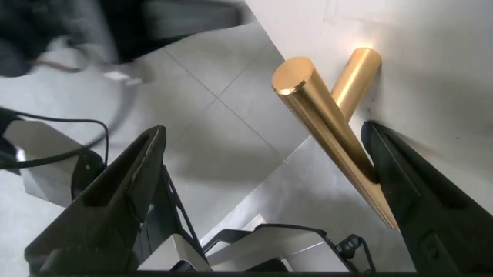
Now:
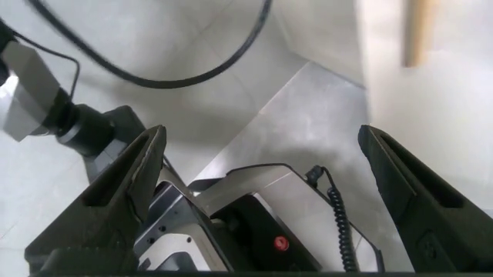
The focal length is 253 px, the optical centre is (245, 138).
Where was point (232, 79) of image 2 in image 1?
[253, 133]
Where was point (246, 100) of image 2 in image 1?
[270, 150]
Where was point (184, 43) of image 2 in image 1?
[199, 107]
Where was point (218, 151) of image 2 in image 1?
[243, 195]
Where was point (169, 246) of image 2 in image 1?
out of view
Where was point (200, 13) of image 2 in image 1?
[214, 80]
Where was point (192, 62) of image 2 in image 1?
[208, 123]
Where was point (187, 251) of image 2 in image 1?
out of view
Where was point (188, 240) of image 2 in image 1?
out of view
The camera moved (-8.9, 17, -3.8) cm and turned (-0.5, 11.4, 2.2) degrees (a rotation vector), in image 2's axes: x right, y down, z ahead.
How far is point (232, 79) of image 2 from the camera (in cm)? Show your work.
Match in image 1: (253, 133)
Lens distortion: small
Without the rotation = (253, 133) rotated by (0.5, -11.4, -2.2) degrees = (202, 131)
Parallax in y = 131 - 79 = 52 px
Pixels from centre = 131 - 138 = -7 px
Depth = (focal length * move down - pixels from centre * move ahead) / parallax = (253 * 17 - (-7) * (-3.8)) / 52 = (4301 - 26.6) / 52 = 4274.4 / 52 = 82.2 cm
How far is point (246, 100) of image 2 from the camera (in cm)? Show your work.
Match in image 1: (270, 150)
Lens distortion: small
Without the rotation = (270, 150) rotated by (0.5, -11.4, -2.2) degrees = (220, 148)
Parallax in y = 148 - 100 = 48 px
Pixels from centre = 148 - 138 = 10 px
Depth = (focal length * move down - pixels from centre * move ahead) / parallax = (253 * 17 - 10 * (-3.8)) / 48 = (4301 - (-38)) / 48 = 4339 / 48 = 90.4 cm
